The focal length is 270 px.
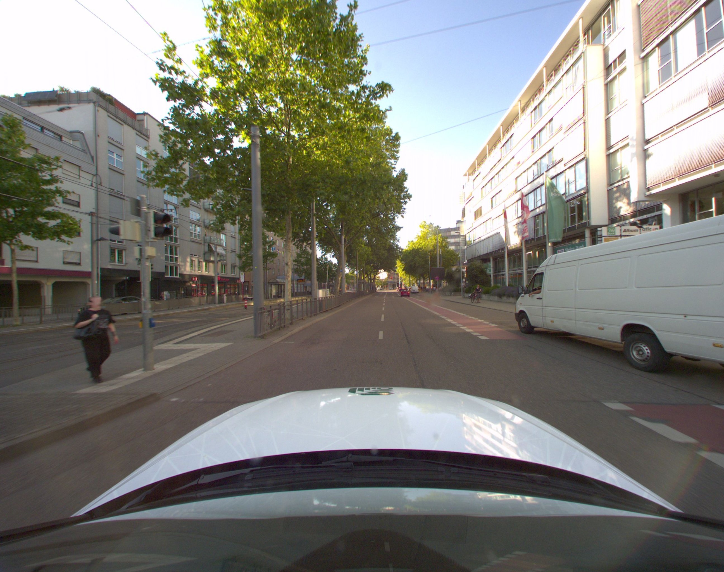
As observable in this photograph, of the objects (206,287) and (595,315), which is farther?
(206,287)

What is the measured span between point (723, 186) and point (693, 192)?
126cm

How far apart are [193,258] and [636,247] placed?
49062 millimetres

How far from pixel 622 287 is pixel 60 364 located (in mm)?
12020

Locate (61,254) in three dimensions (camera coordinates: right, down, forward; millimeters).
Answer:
(-27782, -2703, 24585)

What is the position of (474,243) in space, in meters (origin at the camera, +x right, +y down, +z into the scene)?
(21.33, -7.98, 53.72)

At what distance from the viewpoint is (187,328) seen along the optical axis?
1160cm

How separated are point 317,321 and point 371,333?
428cm

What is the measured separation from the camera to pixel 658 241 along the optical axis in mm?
4799

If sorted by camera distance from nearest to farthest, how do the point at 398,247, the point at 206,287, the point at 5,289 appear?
the point at 5,289 → the point at 206,287 → the point at 398,247

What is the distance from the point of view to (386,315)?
14693 millimetres

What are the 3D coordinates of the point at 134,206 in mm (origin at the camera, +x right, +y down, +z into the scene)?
(-4653, -1535, 5417)

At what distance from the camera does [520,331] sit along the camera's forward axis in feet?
30.3

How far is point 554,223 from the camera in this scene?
729 inches

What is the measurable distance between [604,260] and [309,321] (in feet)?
33.0

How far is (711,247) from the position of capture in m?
3.99

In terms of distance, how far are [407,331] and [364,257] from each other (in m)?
41.3

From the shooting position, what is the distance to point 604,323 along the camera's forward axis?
578 centimetres

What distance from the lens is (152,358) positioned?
5.47m

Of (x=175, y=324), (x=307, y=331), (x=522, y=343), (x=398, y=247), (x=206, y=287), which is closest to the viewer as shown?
(x=522, y=343)

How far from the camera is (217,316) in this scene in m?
17.5

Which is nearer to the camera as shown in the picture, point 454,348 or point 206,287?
point 454,348

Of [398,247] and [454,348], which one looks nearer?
[454,348]
